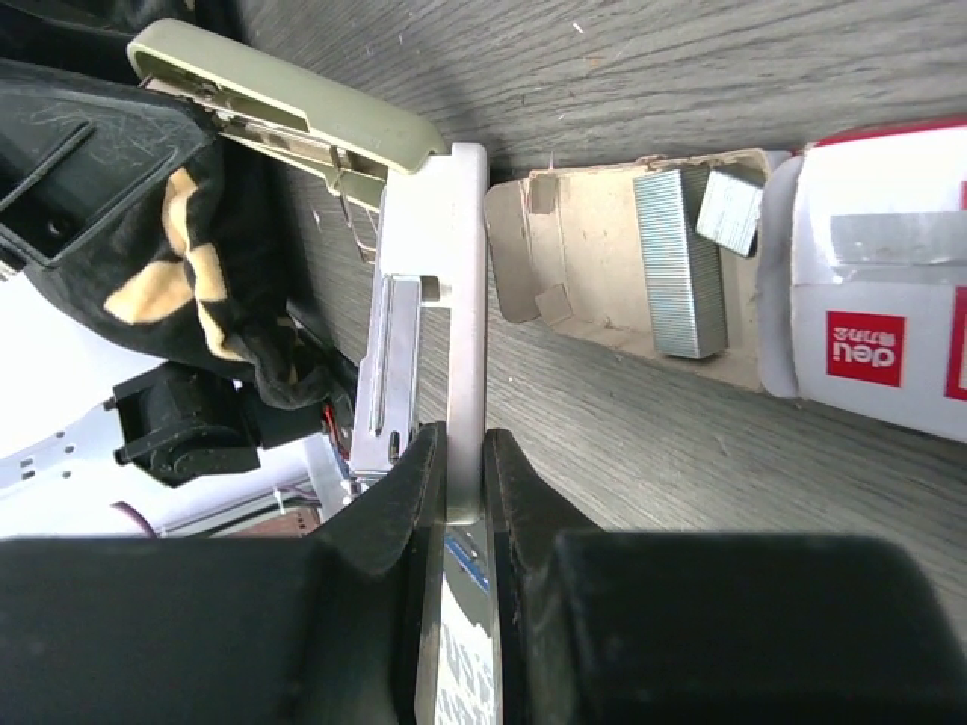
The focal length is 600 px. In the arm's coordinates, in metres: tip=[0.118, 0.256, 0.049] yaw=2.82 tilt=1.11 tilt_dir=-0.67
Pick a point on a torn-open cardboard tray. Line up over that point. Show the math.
Torn-open cardboard tray: at (562, 225)
Spot straight below the gripper: (466, 440)
Error right in the picture: about -0.017 m, ignoring height (the point only appears right of the landing spot because of the viewpoint)
Error up in the picture: about 0.045 m
Picture right, in the arm's axes = (cos(yaw), sin(yaw)) = (cos(2.82), sin(2.82)) = (-0.949, 0.316)
Picture up, in the arm's axes = (-sin(yaw), cos(yaw)) = (-0.316, -0.949)
Move = error right * picture right + error up * picture up = -0.017 * (-0.949, 0.316) + 0.045 * (-0.316, -0.949) = (0.002, -0.048) m
Target = tip + move = (0.118, 0.256) + (0.002, -0.048) = (0.120, 0.208) m
Distance to move = sqrt(0.002^2 + (-0.048)^2) = 0.048 m
Already lined up (within 0.02 m)? 0.048 >= 0.02, so no
